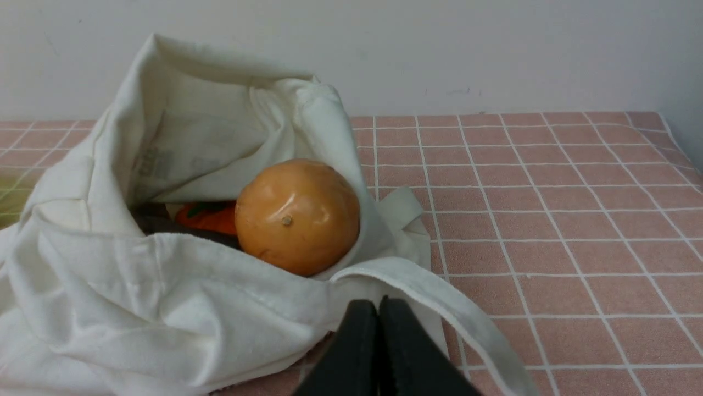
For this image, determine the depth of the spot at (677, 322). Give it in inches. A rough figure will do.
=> about 13 inches
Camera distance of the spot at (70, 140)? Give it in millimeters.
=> about 540 millimeters
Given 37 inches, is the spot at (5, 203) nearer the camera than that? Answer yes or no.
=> yes
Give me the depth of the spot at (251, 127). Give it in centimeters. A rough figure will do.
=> about 30 centimeters
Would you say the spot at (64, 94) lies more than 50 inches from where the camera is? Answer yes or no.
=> no
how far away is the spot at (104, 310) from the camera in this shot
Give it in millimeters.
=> about 211 millimeters
